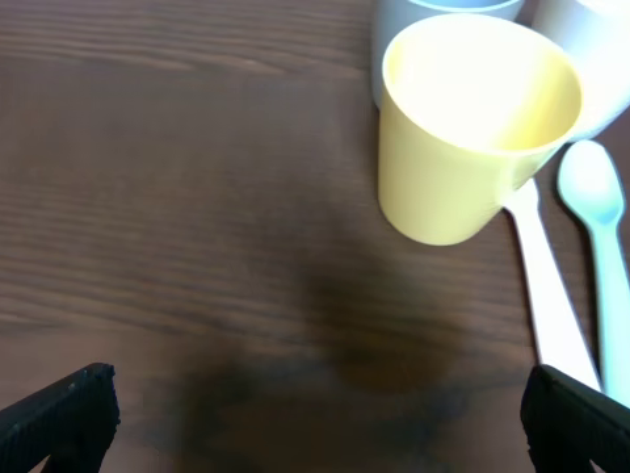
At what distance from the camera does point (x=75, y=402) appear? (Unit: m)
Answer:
The depth is 0.082 meters.
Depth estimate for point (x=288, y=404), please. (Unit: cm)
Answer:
It's about 17.8 centimeters away.
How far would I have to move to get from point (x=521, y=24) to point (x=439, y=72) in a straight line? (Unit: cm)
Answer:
Somewhere around 17.3 centimeters.
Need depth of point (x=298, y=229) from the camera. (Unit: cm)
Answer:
I'd estimate 22.2 centimeters.
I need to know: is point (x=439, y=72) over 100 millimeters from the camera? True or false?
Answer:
true
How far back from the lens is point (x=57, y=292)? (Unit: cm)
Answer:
The depth is 20.2 centimeters.
